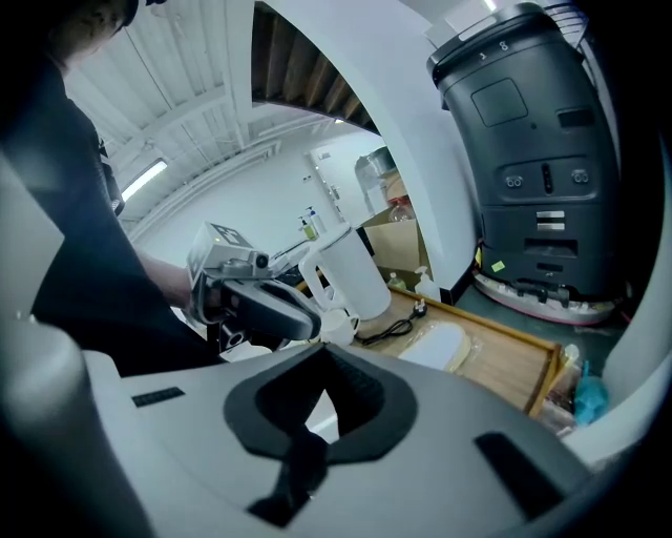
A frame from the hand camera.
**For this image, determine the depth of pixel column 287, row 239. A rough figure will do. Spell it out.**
three hundred twelve centimetres

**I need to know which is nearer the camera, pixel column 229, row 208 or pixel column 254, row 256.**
pixel column 254, row 256

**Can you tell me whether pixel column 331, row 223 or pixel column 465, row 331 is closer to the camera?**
pixel column 465, row 331

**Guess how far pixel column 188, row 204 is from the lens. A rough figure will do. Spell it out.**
two hundred forty-five centimetres

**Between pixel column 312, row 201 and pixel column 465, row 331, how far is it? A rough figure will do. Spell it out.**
three hundred thirty-one centimetres

